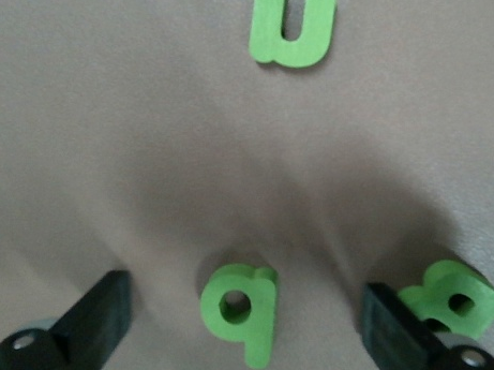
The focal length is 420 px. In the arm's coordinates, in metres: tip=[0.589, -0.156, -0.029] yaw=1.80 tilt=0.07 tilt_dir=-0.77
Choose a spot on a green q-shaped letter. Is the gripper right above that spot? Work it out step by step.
Green q-shaped letter: at (241, 309)
Where the gripper would land: (250, 292)
Error right in the image ≈ 0.000 m
Error up in the image ≈ 0.005 m, ignoring height (the point only appears below the landing spot because of the viewpoint)
Image right, in the arm's axes = (cos(yaw), sin(yaw)) = (cos(1.80), sin(1.80)) = (-0.227, 0.974)
Image up, in the arm's axes = (-sin(yaw), cos(yaw)) = (-0.974, -0.227)
Move = error right × image right + error up × image up = 0.000 × (-0.227, 0.974) + 0.005 × (-0.974, -0.227) = (-0.005, -0.001) m
New position = tip + move = (0.589, -0.156) + (-0.005, -0.001) = (0.584, -0.157) m
Distance to move = √((-0.005)² + (-0.001)²) = 0.005 m
Lined up (within 0.02 m)? 0.005 < 0.02, so yes
